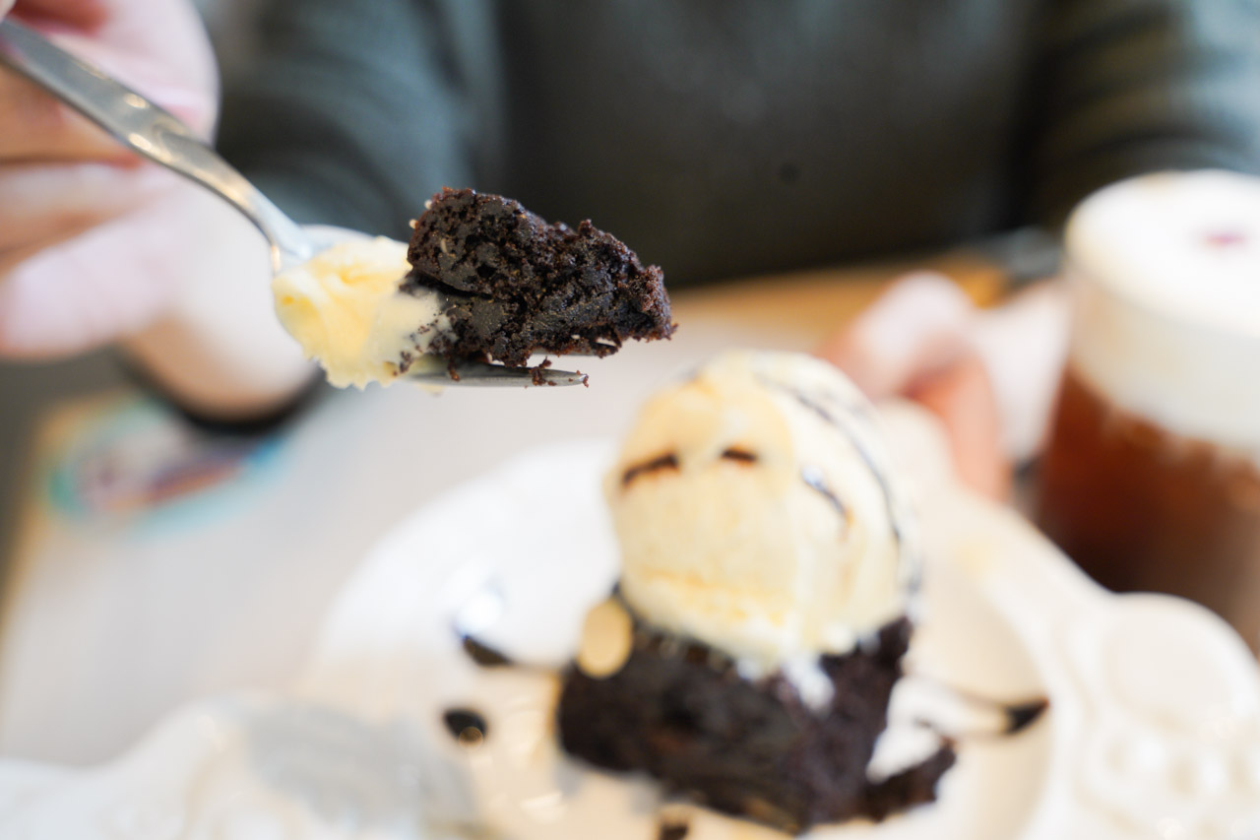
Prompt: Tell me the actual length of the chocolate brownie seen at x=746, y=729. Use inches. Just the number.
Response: 3.0

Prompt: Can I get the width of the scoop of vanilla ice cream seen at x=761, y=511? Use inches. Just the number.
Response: 2.4

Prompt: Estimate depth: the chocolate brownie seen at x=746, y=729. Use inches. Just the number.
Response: 7.9

